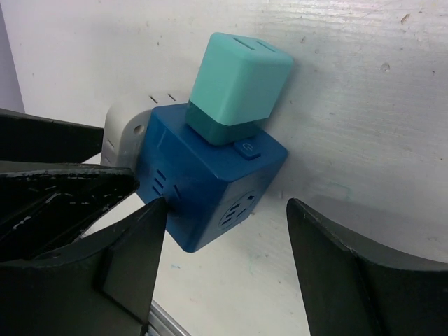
Numbering them 1 and 2 from the right in this photo, which gets number 1, the white plug seen at column 128, row 115 or the teal plug seen at column 243, row 73?
a. the teal plug
b. the white plug
Answer: a.
Which direction of camera yaw, left or right, would bring the white plug seen at column 128, row 115 closer to the middle of the image?
a. right
b. left
Answer: b.
